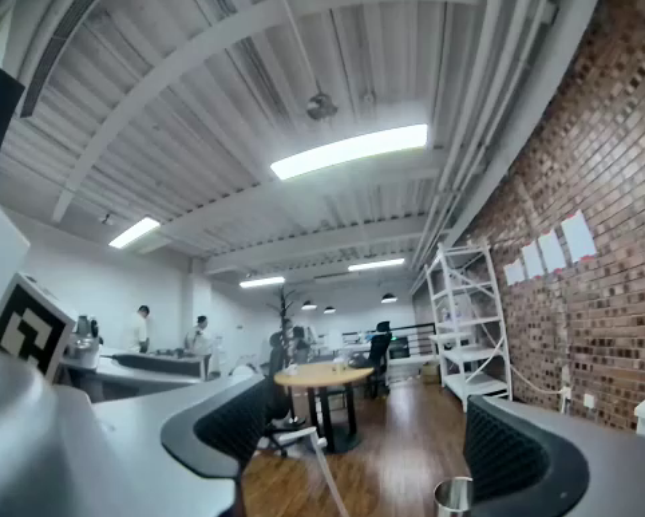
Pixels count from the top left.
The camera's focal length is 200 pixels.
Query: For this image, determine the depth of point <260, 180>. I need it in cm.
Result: Around 249.6 cm.
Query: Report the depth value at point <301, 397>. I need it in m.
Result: Around 2.900 m.
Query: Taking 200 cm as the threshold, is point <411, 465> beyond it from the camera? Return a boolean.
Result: False
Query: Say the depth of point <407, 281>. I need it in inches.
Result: Around 196.4 in.
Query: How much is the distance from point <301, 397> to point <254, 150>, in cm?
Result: Around 349.7 cm.
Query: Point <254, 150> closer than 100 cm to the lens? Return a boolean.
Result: False
